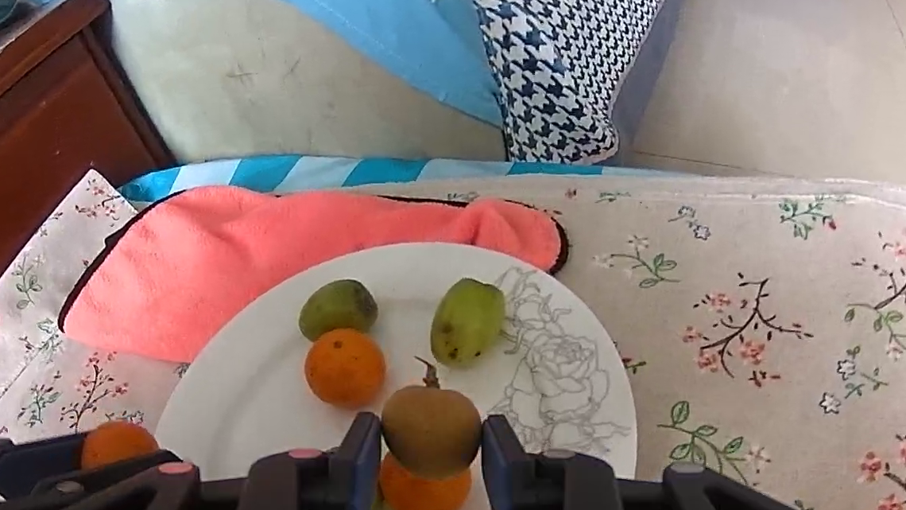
which one is more distant the coral-pink cloth or the green fruit seen at (340,304) The coral-pink cloth.
Wider than 2 centimetres? I mean the orange seen at (345,369). Yes or no? Yes.
What distance is the orange seen at (345,369) from the camera at? Write numbers in words. Twenty-three centimetres.
What is the distance between the camera and the white plate? Write numbers in words. Twenty-six centimetres.
I need the actual distance from the green fruit seen at (340,304) to the white plate seen at (243,405), not the on-screen one. Write numbers in words. Seven centimetres.
